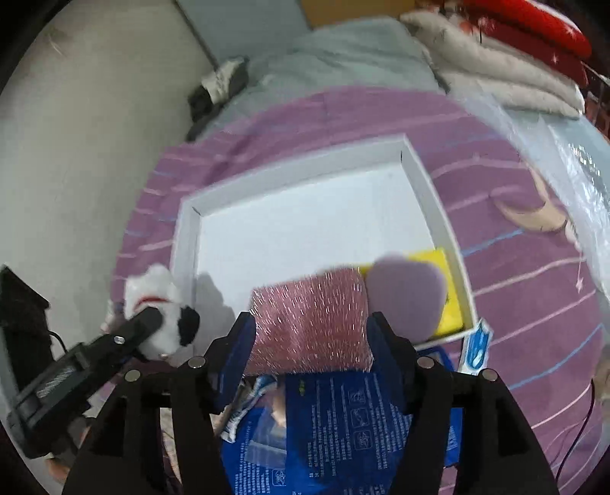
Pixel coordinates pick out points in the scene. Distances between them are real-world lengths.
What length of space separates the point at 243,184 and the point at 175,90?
0.64m

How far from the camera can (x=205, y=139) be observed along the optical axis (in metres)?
0.34

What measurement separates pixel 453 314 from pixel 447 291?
2.1cm

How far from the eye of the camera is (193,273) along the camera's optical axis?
246 mm

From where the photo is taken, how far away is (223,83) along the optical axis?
57.2cm

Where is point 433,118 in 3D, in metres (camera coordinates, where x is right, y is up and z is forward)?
(0.150, 0.167, 0.220)

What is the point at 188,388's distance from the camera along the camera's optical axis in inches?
2.38

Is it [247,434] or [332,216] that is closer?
[247,434]

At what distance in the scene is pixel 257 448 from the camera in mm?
123

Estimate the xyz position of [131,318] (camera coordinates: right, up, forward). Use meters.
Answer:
(-0.122, -0.043, 0.122)

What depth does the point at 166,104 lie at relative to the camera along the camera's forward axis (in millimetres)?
497

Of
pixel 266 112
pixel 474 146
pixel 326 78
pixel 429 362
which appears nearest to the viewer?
pixel 429 362

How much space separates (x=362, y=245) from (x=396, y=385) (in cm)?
15.3

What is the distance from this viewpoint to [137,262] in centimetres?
25.6

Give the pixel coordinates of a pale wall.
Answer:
(76,133)

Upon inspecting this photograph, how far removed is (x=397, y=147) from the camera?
0.695ft

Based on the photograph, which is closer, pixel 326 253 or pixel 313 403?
pixel 313 403

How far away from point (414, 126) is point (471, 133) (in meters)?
0.07
